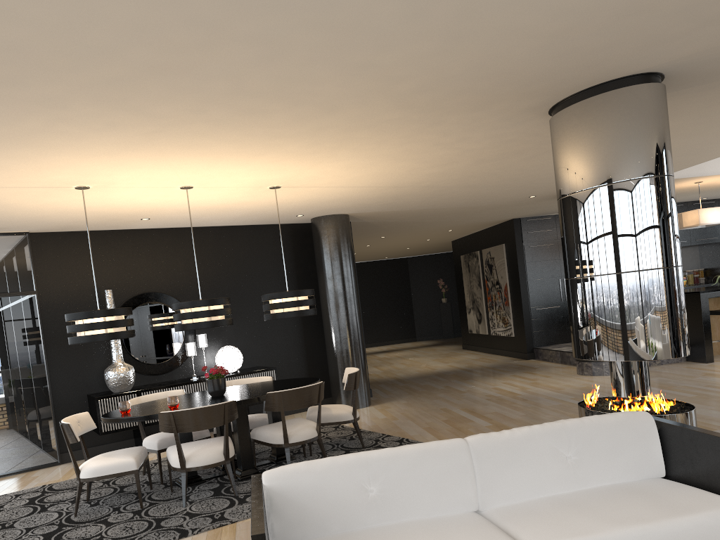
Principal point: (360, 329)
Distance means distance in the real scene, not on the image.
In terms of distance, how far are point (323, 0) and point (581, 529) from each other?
2360 millimetres

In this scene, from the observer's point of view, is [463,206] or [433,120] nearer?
[433,120]

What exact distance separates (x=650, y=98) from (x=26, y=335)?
6.71 m

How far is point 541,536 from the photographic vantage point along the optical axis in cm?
242

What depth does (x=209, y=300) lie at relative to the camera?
5.58 m

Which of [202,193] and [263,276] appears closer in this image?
[202,193]

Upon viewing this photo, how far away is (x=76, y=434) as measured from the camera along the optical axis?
499cm

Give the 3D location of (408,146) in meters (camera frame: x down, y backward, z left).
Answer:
(-1.53, -5.19, -0.40)

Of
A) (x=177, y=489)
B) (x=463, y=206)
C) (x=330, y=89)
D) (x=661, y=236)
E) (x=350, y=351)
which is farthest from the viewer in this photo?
(x=463, y=206)

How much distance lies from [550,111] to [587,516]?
317cm

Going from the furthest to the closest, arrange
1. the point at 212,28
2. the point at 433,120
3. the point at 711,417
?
the point at 711,417, the point at 433,120, the point at 212,28

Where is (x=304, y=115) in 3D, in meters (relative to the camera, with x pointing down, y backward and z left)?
(-1.39, -4.03, 0.36)

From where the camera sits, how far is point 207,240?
8.33m

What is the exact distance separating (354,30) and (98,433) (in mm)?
5804

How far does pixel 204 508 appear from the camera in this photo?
16.1 ft

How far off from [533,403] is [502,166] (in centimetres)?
295

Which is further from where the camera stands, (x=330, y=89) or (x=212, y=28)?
(x=330, y=89)

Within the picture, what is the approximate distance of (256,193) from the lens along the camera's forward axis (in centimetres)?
647

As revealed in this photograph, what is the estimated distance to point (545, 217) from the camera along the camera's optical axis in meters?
12.0

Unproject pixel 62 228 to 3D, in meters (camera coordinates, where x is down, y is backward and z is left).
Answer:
(-1.17, -7.22, 3.46)

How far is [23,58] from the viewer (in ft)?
9.01

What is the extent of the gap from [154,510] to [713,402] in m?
5.68

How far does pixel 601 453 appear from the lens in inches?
117
